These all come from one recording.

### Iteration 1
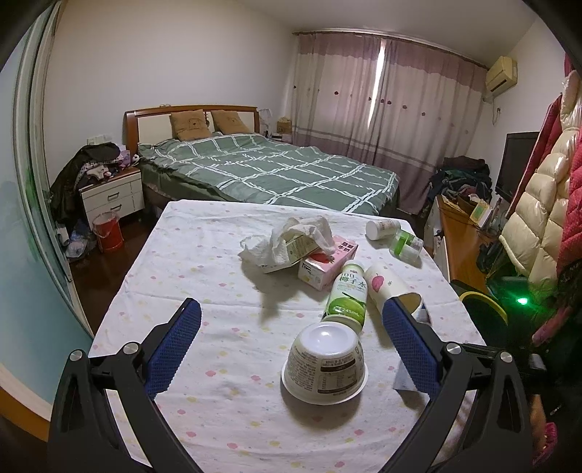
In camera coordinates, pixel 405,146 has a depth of 2.61 metres.
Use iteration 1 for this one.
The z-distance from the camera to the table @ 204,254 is 0.39 metres.

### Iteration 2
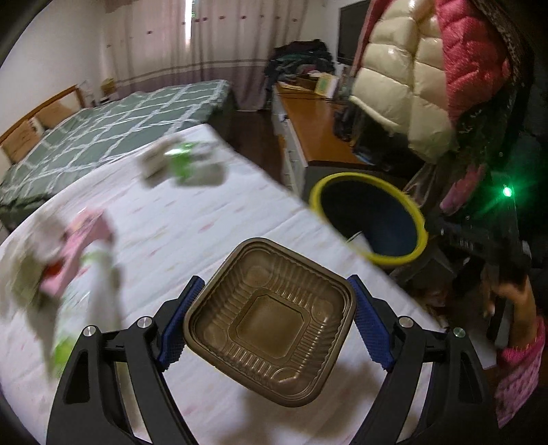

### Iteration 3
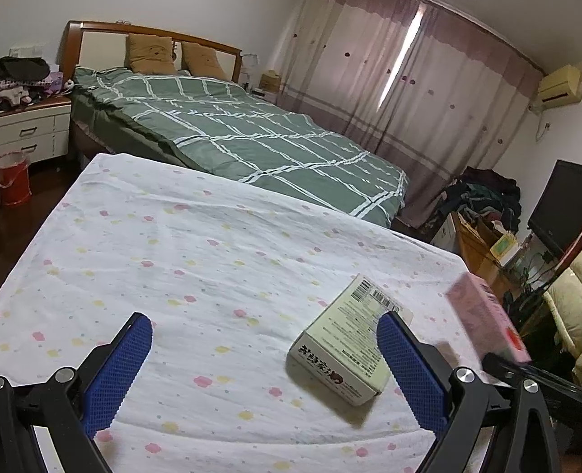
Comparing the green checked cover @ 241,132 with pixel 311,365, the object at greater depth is the green checked cover @ 241,132.
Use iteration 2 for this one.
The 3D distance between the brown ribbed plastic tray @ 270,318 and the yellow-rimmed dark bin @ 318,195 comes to 0.30 metres.
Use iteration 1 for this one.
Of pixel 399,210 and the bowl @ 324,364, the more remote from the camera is pixel 399,210.
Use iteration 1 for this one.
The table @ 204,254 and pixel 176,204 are 0.21 metres apart.
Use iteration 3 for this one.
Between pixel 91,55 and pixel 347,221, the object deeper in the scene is pixel 91,55.
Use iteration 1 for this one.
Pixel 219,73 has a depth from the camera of 2.14 metres.
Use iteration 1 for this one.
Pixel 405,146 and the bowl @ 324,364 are 3.22 metres apart.
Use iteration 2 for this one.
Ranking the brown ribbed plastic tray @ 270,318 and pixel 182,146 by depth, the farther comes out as pixel 182,146.
